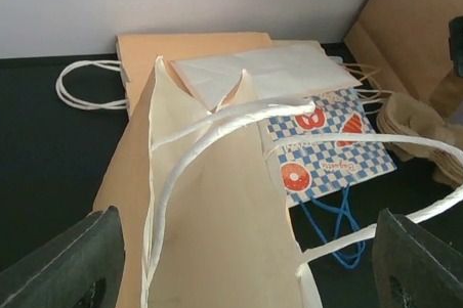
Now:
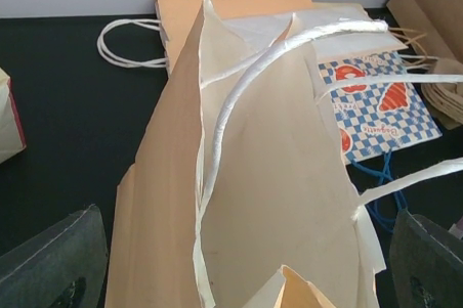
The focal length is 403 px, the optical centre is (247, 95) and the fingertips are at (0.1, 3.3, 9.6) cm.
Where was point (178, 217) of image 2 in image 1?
[128, 282]
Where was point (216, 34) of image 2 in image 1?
[169, 92]
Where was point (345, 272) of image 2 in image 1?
out of view
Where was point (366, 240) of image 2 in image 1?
[308, 298]
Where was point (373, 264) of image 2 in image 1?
out of view
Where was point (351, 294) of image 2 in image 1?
out of view
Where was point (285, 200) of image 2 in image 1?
[238, 252]
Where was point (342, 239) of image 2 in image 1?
[288, 295]
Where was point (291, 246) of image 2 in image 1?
[244, 295]
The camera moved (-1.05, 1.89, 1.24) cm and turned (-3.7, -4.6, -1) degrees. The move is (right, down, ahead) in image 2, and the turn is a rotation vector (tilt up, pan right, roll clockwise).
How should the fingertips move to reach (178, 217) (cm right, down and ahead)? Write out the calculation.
Match in image 1: (128, 282)
Lens distortion: small, but the point shifts too little to triangulate reliably
Depth ≈ 19.6 cm
Right of the camera = (x − centre x) × depth / focal length = (178 − 247) × 19.6 / 403 = -3.4 cm
Down from the camera = (y − centre y) × depth / focal length = (217 − 95) × 19.6 / 403 = 5.9 cm
Offset = (right, down, depth) − fingertips = (-3.4, 5.9, 19.6) − (0.1, 3.3, 9.6) = (-3.5, 2.6, 10.0) cm
Is that point where the fingertips would close? no
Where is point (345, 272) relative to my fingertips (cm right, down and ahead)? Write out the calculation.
Match in image 1: out of view, so can't triangulate
Depth ≈ 18.4 cm
Right of the camera = (x − centre x) × depth / focal length = (345 − 247) × 18.4 / 403 = 4.5 cm
Down from the camera = (y − centre y) × depth / focal length = (272 − 95) × 18.4 / 403 = 8.1 cm
Offset = (right, down, depth) − fingertips = (4.5, 8.1, 18.4) − (0.1, 3.3, 9.6) = (4.4, 4.8, 8.8) cm
Is that point where the fingertips would close? no
